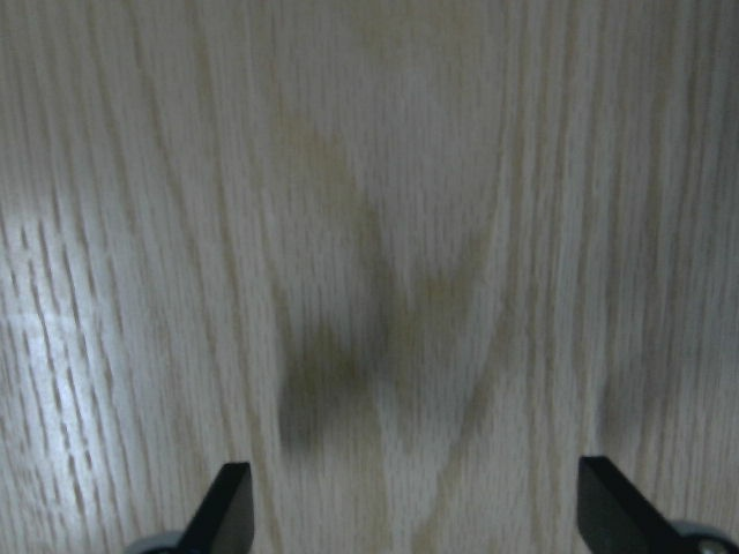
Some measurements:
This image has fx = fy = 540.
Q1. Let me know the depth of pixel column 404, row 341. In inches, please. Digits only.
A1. 7.0

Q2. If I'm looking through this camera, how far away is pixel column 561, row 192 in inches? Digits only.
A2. 6.7

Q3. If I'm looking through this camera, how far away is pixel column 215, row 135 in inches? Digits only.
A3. 6.4

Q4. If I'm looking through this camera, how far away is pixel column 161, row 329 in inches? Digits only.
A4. 6.8

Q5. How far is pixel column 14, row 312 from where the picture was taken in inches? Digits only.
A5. 6.7

